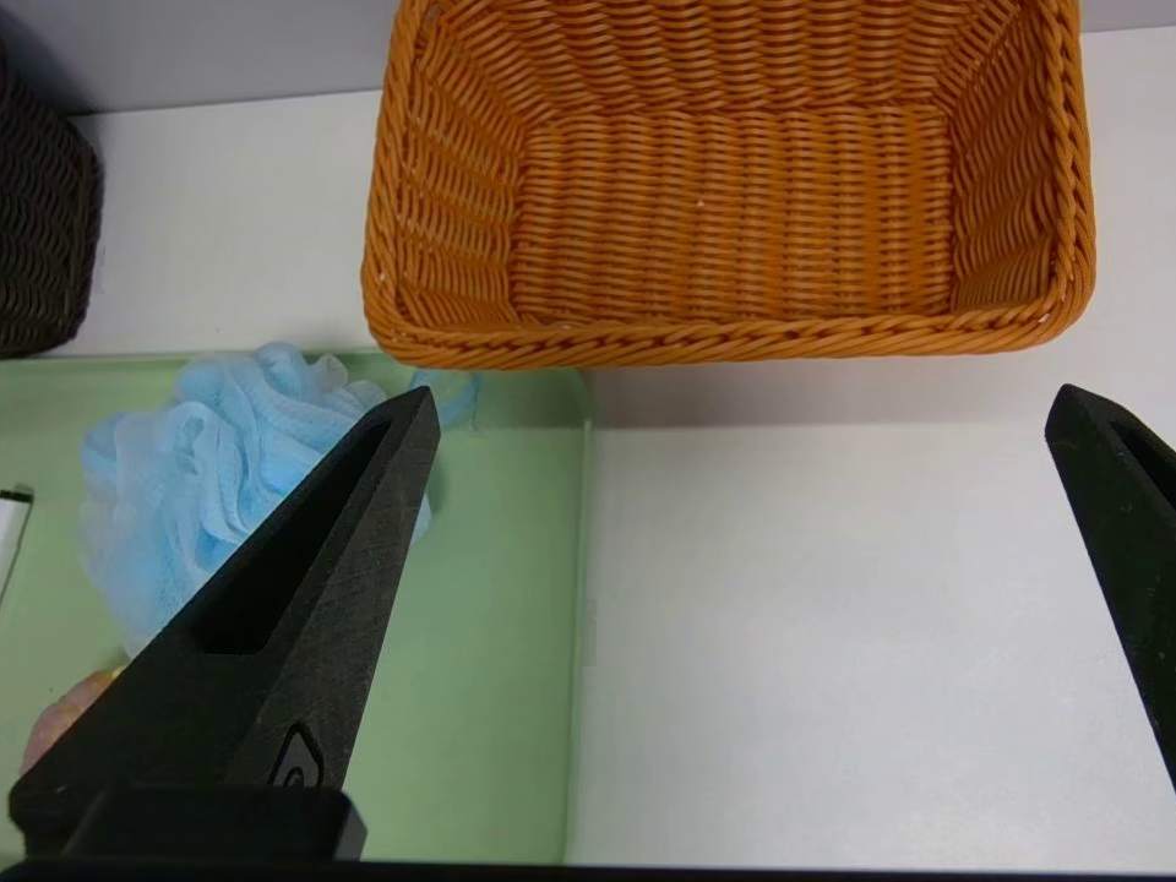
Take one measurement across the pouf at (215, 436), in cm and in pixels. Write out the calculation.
Real size ≈ 12.4 cm
Endpoints: (87, 568), (298, 351)
Size in the image = sqrt((298 - 87)^2 + (568 - 351)^2) = 303 px
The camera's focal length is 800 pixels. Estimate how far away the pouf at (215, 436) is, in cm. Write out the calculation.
Depth = focal length * real size / size in the image = 800 * 12.4 / 303 = 32.7 cm
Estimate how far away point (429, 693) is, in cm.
38.6
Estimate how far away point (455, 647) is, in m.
0.39
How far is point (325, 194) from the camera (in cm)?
46.3
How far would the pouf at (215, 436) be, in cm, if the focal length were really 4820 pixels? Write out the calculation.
Depth = focal length * real size / size in the image = 4820 * 12.4 / 303 = 197.3 cm
